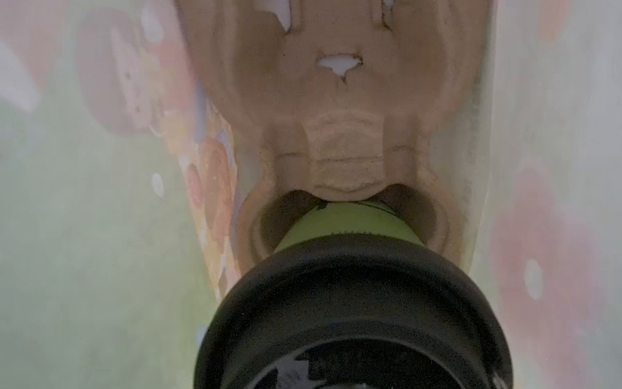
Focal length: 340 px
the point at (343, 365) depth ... 7.9 cm.
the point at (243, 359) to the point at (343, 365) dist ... 2.3 cm.
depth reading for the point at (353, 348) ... 7.9 cm.
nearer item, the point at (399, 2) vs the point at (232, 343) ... The point at (232, 343).
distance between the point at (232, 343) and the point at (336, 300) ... 3.2 cm.
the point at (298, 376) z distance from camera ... 8.0 cm.
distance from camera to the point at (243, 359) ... 8.2 cm.
